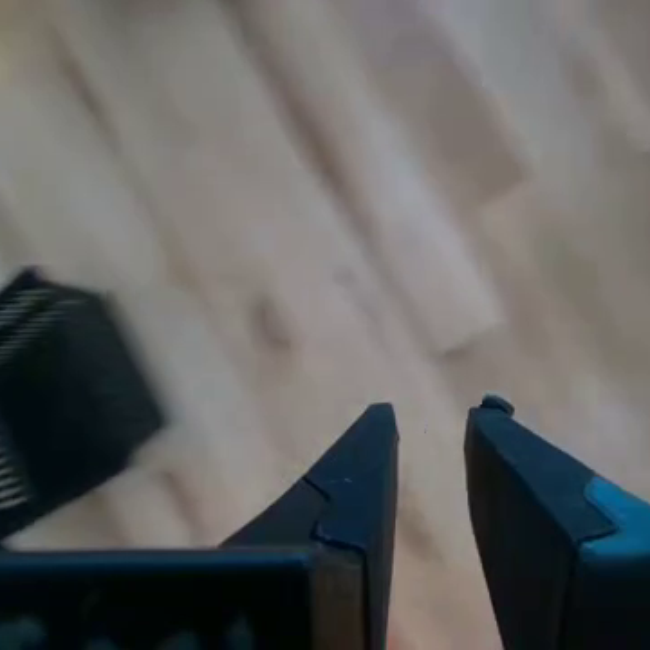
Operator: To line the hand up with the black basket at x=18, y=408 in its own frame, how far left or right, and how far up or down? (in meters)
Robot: It's 0.220 meters to the left and 0.108 meters down.
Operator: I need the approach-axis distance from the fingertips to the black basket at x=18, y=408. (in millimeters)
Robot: The black basket at x=18, y=408 is 206 millimeters ahead.
